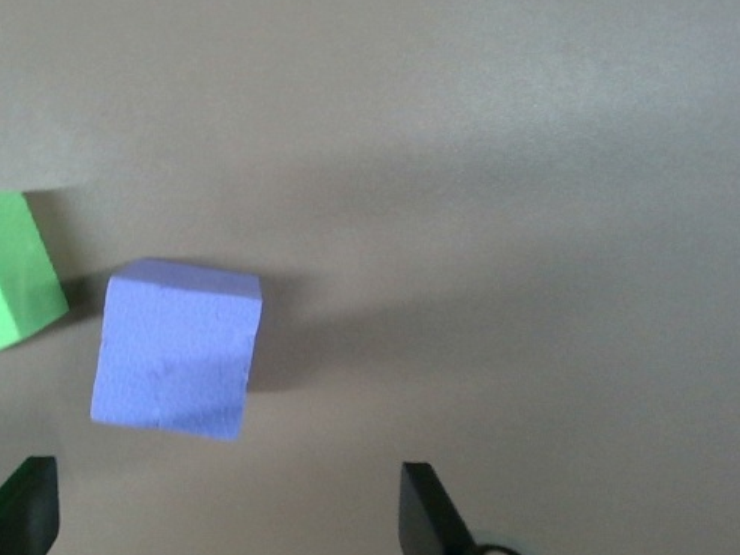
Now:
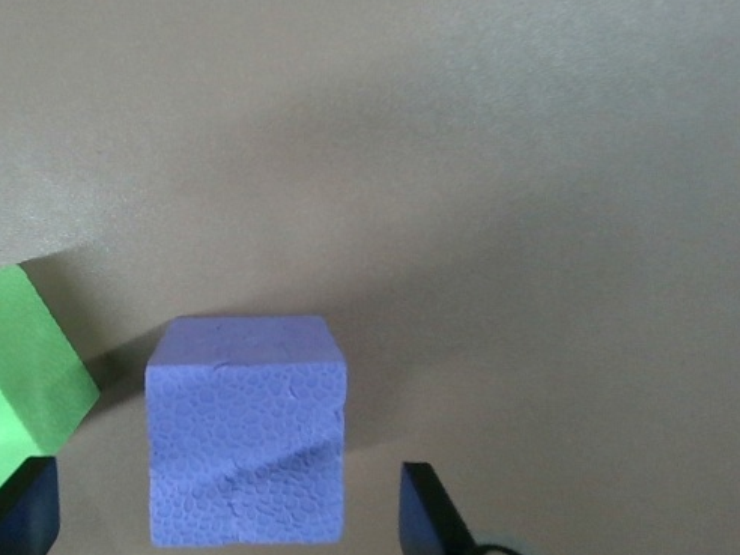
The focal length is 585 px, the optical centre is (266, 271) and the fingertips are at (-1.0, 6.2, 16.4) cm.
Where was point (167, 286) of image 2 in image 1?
[139, 232]
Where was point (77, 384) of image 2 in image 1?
[52, 295]
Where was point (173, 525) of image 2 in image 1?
[110, 405]
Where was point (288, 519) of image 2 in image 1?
[198, 416]
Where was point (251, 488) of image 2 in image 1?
[175, 386]
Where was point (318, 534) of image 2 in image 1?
[219, 432]
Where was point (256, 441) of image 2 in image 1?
[183, 349]
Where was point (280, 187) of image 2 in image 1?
[243, 168]
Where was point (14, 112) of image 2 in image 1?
[38, 69]
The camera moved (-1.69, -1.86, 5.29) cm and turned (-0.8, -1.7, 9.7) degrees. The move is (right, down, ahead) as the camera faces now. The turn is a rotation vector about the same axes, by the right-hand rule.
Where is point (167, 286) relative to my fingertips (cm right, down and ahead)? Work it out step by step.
Same point in image 1: (139, 232)
Lens distortion: small
Corrected for the turn = (139, 232) rotated by (0.8, 1.7, -9.7) degrees = (151, 244)
Disparity in y = 244 - 286 = -42 px
Pixels from centre = 244 - 271 = -27 px
Depth = (focal length * move down - pixels from centre * move ahead) / disparity = (585 * (-1.86) - (-27) * 5.29) / (-42) = (-1088.1 - (-142.83)) / (-42) = -945.27 / (-42) = 22.5 cm
Right of the camera = (x - centre x) * depth / focal length = (167 - 266) * 22.5 / 585 = -3.8 cm
Down from the camera = (y - centre y) * depth / focal length = (286 - 271) * 22.5 / 585 = 0.6 cm
Offset = (right, down, depth) - fingertips = (-3.8, 0.6, 22.5) - (-1.0, 6.2, 16.4) = (-2.8, -5.6, 6.1) cm
Would closing now pinch that exact spot? no
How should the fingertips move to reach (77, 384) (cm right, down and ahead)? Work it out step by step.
Same point in image 1: (52, 295)
Lens distortion: small
Corrected for the turn = (52, 295) rotated by (0.8, 1.7, -9.7) degrees = (78, 321)
Disparity in y = 321 - 384 = -63 px
Pixels from centre = 321 - 271 = 50 px
Depth = (focal length * move down - pixels from centre * move ahead) / disparity = (585 * (-1.86) - 50 * 5.29) / (-63) = (-1088.1 - 264.5) / (-63) = -1352.6 / (-63) = 21.5 cm
Right of the camera = (x - centre x) * depth / focal length = (77 - 266) * 21.5 / 585 = -6.9 cm
Down from the camera = (y - centre y) * depth / focal length = (384 - 271) * 21.5 / 585 = 4.2 cm
Offset = (right, down, depth) - fingertips = (-6.9, 4.2, 21.5) - (-1.0, 6.2, 16.4) = (-5.9, -2.0, 5.1) cm
Would closing now pinch that exact spot? no
